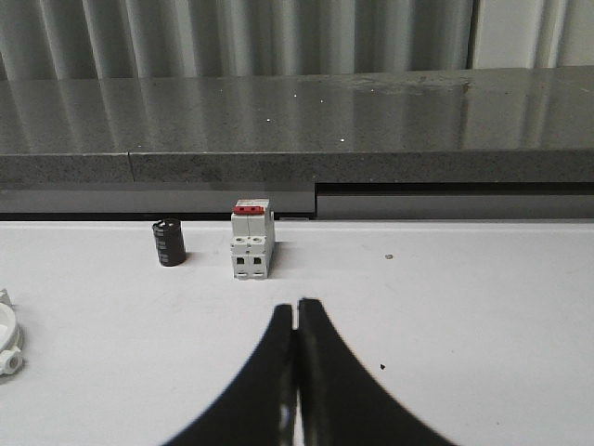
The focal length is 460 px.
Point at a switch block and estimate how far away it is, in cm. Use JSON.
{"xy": [252, 240], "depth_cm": 46.9}
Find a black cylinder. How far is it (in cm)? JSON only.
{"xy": [170, 242], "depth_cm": 49.8}
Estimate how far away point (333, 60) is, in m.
1.04
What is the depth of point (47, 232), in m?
0.59
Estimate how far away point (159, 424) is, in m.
0.32
